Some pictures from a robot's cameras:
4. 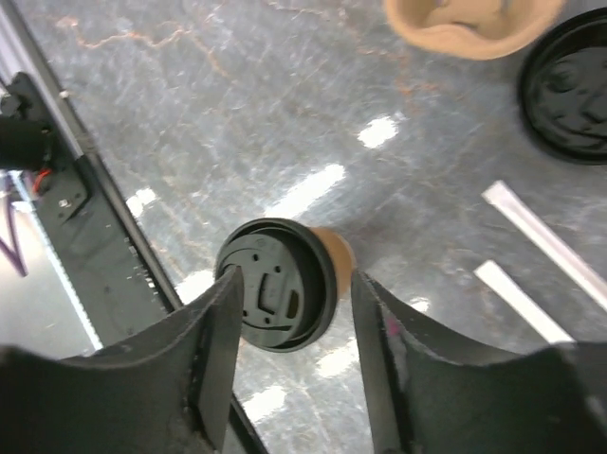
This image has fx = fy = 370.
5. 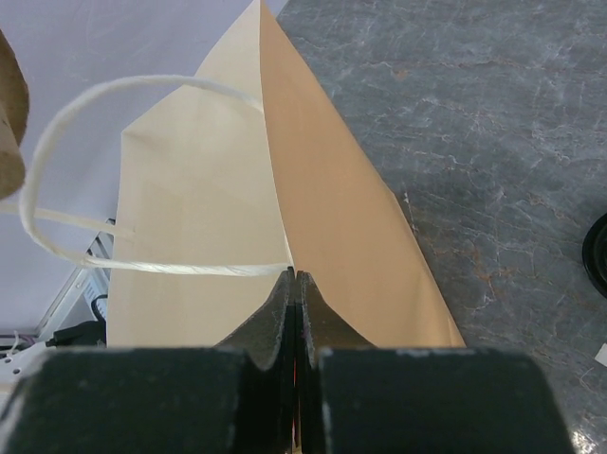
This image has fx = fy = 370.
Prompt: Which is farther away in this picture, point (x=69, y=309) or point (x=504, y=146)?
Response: Point (x=69, y=309)

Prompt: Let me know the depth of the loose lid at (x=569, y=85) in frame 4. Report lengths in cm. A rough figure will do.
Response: 23 centimeters

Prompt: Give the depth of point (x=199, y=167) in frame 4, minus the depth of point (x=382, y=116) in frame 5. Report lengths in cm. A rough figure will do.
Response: -7 centimeters

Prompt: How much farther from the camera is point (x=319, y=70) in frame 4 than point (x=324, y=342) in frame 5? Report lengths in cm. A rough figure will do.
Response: 23 centimeters

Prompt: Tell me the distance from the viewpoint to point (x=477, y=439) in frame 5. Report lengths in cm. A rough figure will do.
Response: 3 centimeters

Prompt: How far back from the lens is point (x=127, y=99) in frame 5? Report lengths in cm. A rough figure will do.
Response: 59 centimeters

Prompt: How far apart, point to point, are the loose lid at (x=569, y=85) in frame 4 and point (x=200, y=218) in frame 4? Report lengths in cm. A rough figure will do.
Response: 32 centimeters

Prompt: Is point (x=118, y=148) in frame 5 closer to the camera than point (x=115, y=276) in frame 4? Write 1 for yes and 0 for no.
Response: 0

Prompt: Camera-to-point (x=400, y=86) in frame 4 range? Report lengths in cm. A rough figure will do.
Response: 29 centimeters

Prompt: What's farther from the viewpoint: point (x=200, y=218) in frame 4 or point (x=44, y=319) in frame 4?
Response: Point (x=44, y=319) in frame 4

